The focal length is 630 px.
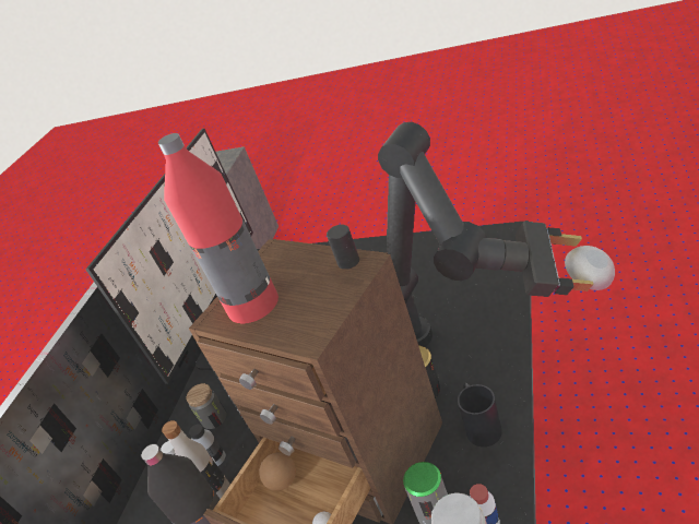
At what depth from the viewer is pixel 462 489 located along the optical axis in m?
1.168

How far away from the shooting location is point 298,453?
1.208m

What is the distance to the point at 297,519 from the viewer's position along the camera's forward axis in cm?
109.9

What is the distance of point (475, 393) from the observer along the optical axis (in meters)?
1.228

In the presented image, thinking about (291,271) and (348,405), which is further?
(291,271)

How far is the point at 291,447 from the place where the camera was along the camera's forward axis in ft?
3.478

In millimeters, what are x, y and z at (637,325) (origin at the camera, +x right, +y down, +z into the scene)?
(1113, 247, 2416)

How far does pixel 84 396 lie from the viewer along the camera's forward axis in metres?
1.276

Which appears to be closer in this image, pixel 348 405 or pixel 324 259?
pixel 348 405

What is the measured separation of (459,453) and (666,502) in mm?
1040

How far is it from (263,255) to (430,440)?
1.650 ft

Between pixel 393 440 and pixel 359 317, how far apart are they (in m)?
0.282

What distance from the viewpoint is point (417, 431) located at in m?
1.197

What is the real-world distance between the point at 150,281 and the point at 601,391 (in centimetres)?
165.0

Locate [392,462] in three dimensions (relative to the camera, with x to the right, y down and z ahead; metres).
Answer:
(0.077, 0.360, 1.122)

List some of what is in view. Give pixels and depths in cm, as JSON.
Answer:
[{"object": "bottle", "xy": [208, 442], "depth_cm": 133.4}, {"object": "bowl", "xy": [590, 266], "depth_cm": 110.3}, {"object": "cylinder", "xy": [343, 247], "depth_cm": 100.1}, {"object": "ball", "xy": [277, 472], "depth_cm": 111.6}]

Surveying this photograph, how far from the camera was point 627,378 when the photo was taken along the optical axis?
2.248m

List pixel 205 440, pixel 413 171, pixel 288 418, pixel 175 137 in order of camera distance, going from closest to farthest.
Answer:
pixel 175 137, pixel 288 418, pixel 413 171, pixel 205 440
